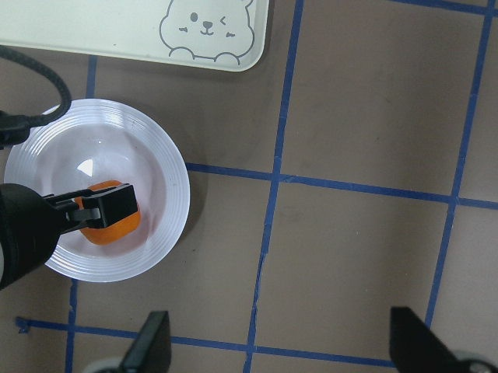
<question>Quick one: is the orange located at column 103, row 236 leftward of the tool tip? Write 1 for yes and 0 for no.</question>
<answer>1</answer>
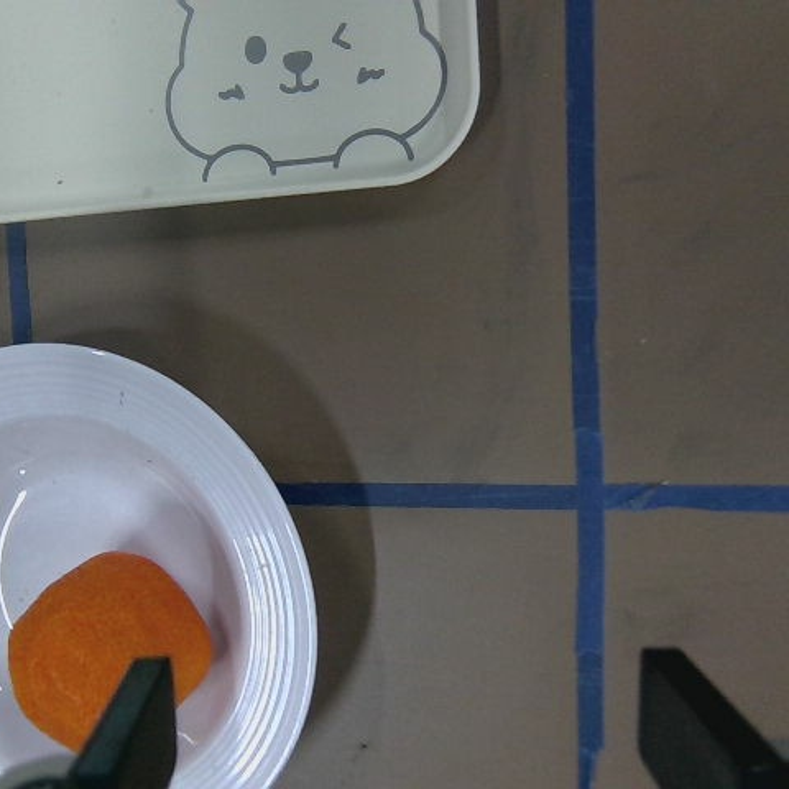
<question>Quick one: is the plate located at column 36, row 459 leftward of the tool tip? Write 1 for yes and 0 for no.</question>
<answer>1</answer>
